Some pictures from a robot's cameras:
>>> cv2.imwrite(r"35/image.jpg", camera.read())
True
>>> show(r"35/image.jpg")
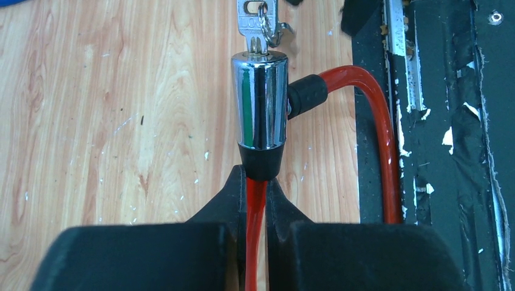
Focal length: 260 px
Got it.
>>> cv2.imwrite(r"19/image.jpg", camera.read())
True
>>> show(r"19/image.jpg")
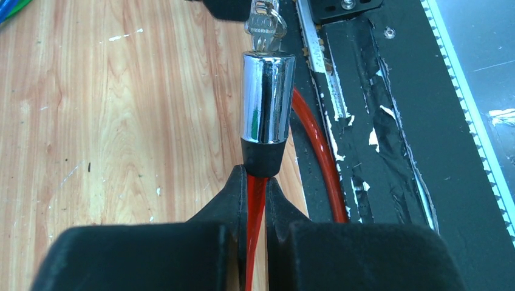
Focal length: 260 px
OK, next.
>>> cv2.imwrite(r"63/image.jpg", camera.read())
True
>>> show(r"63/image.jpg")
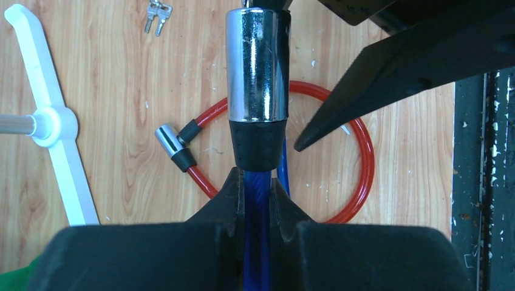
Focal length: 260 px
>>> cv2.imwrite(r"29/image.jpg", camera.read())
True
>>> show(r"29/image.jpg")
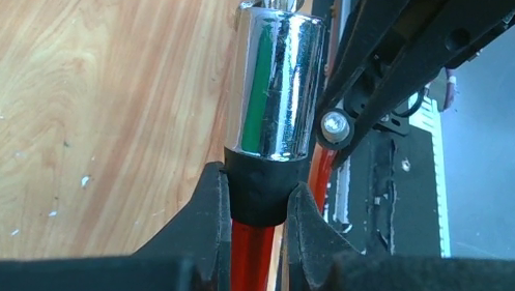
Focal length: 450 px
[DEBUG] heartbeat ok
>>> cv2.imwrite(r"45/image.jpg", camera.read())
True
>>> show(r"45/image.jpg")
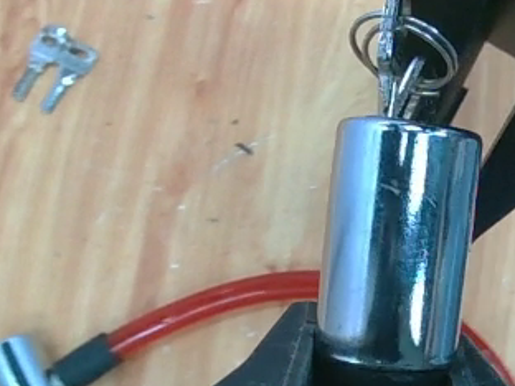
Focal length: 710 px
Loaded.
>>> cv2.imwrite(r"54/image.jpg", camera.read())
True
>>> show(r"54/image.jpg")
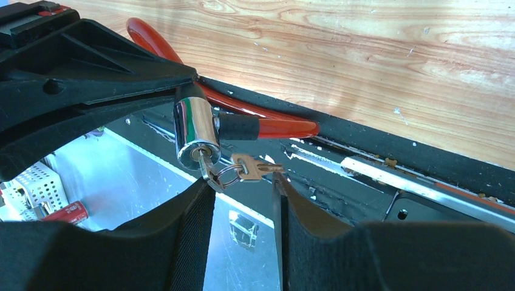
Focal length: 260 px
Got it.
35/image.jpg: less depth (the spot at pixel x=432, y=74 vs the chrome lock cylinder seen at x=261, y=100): chrome lock cylinder seen at x=261, y=100
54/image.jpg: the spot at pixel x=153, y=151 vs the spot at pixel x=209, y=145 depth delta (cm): 27.0
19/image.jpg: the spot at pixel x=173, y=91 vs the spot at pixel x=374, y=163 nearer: spot at pixel x=374, y=163
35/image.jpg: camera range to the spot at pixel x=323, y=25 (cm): 24.8
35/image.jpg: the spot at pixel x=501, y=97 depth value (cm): 20.2
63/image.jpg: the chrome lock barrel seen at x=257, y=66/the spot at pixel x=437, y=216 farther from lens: spot at pixel x=437, y=216
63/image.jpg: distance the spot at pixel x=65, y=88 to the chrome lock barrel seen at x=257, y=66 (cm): 41.4
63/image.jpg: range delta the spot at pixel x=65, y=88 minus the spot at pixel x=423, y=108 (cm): 12.3
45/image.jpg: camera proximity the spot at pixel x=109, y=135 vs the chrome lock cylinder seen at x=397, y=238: chrome lock cylinder seen at x=397, y=238
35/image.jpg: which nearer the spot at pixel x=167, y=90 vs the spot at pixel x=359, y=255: spot at pixel x=359, y=255
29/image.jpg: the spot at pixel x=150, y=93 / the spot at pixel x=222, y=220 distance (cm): 23.3
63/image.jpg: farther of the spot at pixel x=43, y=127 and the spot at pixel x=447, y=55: spot at pixel x=43, y=127
